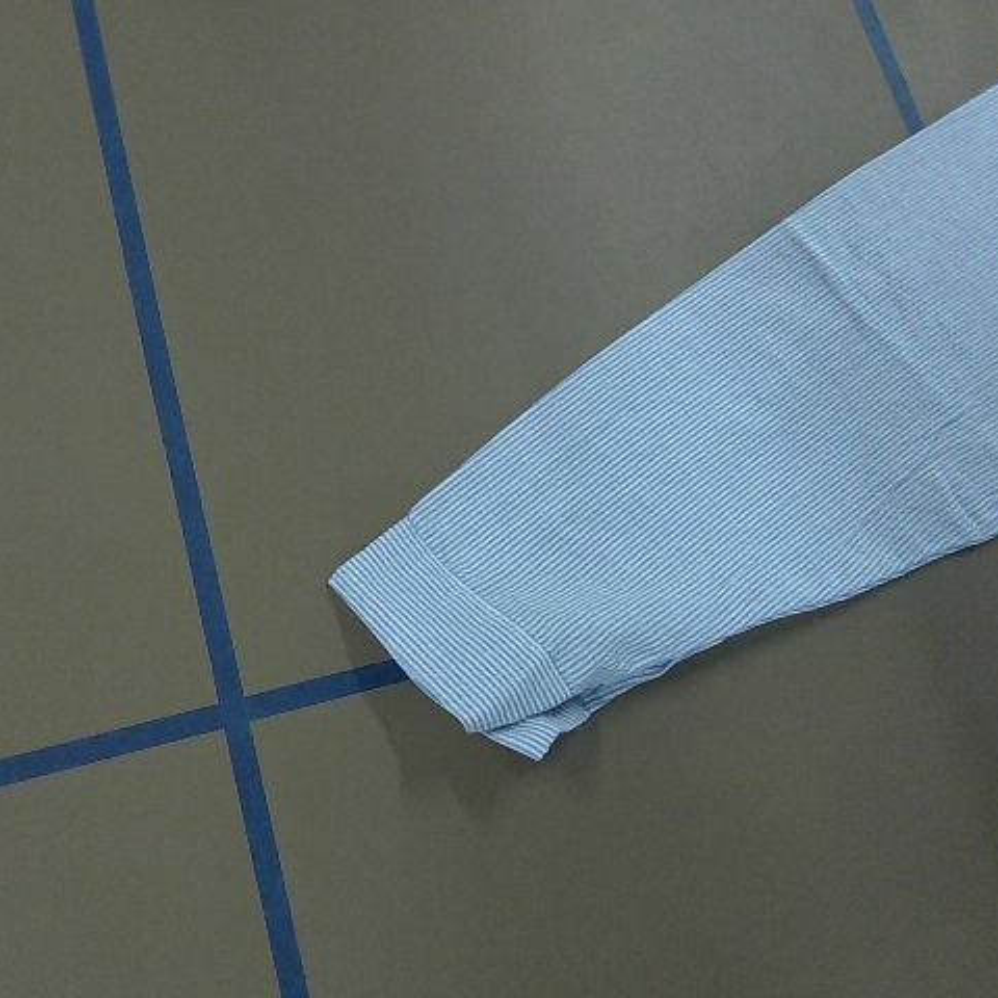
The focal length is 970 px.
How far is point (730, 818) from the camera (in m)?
0.401
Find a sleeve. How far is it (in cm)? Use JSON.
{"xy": [861, 400], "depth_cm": 45.3}
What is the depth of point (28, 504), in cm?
38.6
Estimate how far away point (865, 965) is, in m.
0.395
